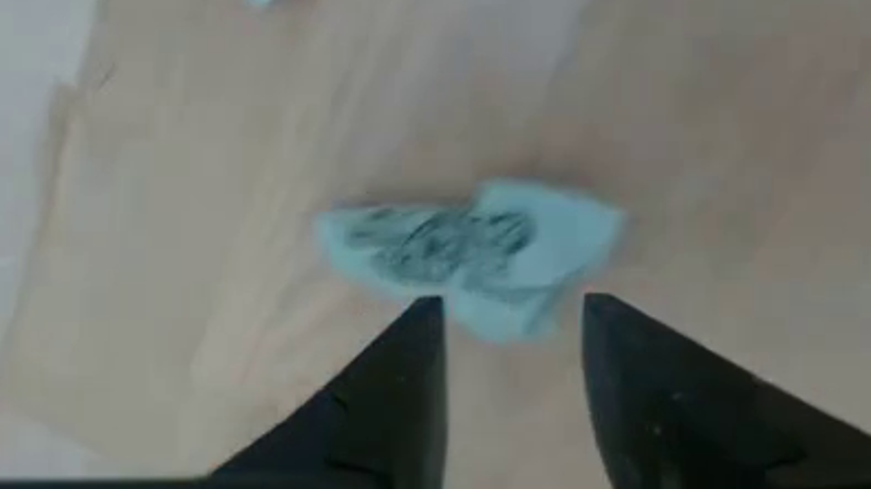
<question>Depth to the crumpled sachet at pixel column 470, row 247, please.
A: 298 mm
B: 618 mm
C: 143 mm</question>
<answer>C: 143 mm</answer>
